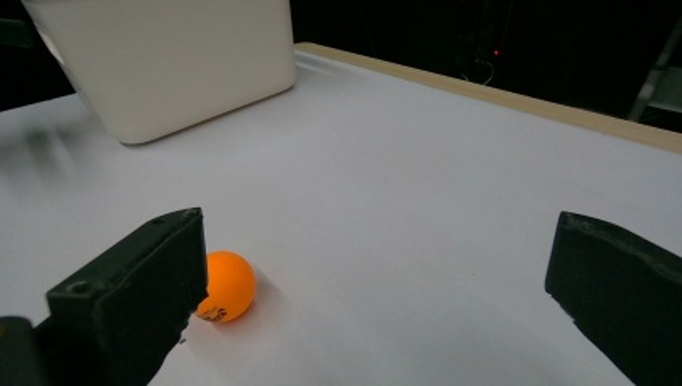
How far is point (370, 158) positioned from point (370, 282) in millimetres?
142

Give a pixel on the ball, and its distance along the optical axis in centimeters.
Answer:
[227,285], 18.9 centimeters

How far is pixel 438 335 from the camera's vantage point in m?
0.19

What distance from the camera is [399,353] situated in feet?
0.60

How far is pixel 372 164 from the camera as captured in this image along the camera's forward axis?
0.32 meters

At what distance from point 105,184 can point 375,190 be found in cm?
25.5

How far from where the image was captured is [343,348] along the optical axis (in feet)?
0.61

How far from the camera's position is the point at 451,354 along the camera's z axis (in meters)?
0.18

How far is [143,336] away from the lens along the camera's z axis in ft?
0.22

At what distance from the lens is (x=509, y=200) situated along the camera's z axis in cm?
26.8

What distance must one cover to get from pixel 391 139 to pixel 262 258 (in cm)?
18.5

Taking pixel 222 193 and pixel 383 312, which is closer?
pixel 383 312

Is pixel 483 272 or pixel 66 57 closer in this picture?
pixel 483 272

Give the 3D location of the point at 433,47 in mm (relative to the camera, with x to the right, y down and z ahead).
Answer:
(434, -679, 1628)

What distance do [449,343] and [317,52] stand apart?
54.6 cm

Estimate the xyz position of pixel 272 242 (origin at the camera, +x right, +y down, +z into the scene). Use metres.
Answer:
(-0.049, 0.036, 0.254)

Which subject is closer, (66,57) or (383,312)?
(383,312)

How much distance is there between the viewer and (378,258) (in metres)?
0.23
